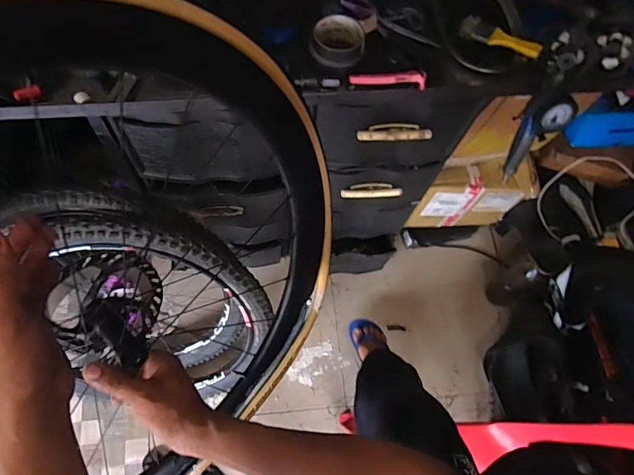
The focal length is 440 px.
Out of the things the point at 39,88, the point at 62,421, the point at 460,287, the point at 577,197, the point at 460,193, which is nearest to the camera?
the point at 62,421

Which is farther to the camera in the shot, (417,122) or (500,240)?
(500,240)

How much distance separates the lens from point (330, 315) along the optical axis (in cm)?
145.4

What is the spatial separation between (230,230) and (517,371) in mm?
951

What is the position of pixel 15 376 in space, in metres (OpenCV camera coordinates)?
(-0.200, 0.092, 0.278)

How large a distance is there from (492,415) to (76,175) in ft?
4.471

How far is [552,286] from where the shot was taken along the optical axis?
1.252 meters

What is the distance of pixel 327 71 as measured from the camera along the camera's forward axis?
72.6 cm

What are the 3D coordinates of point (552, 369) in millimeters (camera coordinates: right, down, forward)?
(692, 393, 1338)

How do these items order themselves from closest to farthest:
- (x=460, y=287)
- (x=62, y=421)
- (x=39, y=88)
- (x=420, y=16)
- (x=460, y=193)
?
(x=62, y=421)
(x=39, y=88)
(x=420, y=16)
(x=460, y=193)
(x=460, y=287)

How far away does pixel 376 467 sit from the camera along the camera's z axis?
1.293ft

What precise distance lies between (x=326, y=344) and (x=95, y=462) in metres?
0.755

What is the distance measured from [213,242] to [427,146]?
1.638 feet

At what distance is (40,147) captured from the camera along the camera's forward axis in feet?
3.296

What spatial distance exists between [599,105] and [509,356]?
727 mm

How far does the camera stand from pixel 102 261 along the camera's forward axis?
0.456 m

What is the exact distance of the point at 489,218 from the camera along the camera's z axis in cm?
147.9

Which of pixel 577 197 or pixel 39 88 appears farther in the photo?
pixel 577 197

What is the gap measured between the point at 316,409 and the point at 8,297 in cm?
119.0

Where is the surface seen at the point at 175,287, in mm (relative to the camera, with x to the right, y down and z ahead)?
(-357, 126, 1085)

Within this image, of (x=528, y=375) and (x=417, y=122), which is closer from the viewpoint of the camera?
(x=417, y=122)

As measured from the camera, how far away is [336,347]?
1.424 meters

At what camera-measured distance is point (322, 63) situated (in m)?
0.729
